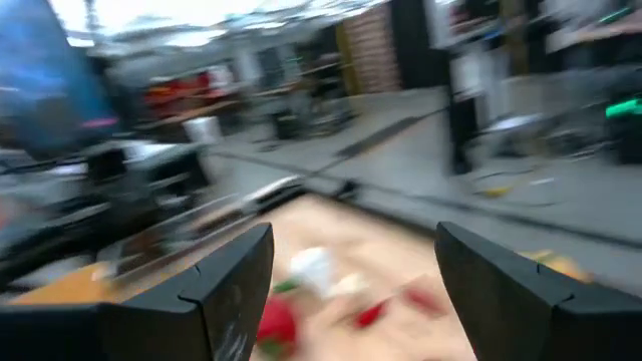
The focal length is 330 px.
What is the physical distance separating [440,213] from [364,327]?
186.2cm

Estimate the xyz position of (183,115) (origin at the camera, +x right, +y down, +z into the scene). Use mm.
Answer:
(-1921, -903, 4413)

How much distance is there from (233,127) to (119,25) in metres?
1.803

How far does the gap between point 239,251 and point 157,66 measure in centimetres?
485.8

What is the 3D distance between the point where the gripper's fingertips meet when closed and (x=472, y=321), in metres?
0.041

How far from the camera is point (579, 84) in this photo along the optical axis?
2486mm

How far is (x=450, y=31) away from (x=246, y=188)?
91.09 inches

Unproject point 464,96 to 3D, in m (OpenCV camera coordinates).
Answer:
(1.070, -0.652, 2.475)

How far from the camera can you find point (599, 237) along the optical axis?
1.586 m

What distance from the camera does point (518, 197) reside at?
2.074 m

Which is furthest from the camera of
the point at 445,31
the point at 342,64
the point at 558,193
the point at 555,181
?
the point at 342,64

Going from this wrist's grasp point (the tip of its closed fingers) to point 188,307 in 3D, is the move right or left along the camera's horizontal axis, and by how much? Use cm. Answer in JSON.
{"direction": "left", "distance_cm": 3.4}

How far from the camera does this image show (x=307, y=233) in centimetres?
62.5

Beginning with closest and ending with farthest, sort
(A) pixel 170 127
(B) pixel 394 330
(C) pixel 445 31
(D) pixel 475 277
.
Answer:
(D) pixel 475 277 → (B) pixel 394 330 → (C) pixel 445 31 → (A) pixel 170 127

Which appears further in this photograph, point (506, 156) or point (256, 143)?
point (256, 143)

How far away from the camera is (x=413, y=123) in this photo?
4.160 metres

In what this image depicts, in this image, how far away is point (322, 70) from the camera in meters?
4.715

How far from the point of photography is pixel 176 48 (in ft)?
13.849

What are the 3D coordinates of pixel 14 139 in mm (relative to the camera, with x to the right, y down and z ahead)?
(-976, -134, 1015)

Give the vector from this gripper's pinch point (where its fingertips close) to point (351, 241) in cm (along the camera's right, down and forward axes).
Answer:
(3.6, 8.3, 45.2)

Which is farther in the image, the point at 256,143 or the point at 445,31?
the point at 256,143

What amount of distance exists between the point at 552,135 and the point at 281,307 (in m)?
2.841

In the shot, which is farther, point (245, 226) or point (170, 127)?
point (170, 127)

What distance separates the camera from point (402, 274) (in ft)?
1.480

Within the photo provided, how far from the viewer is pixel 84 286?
0.570 metres

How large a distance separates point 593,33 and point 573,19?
0.177 metres

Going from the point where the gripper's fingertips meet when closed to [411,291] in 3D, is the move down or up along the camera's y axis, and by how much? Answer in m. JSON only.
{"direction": "down", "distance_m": 0.121}
